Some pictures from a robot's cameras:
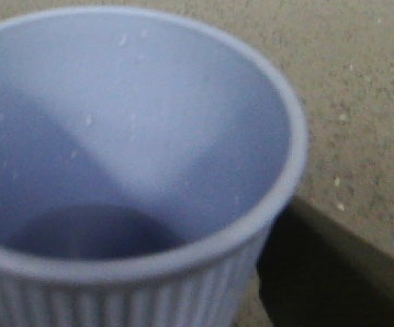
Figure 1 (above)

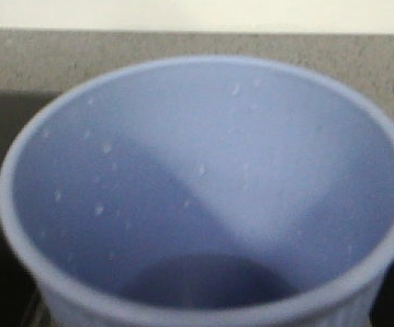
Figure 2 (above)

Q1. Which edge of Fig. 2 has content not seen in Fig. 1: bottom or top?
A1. top

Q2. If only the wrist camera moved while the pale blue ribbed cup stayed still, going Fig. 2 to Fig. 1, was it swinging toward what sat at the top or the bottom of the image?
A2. the bottom

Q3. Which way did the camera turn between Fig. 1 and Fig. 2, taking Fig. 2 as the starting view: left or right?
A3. right

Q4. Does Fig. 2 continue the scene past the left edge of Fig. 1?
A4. yes

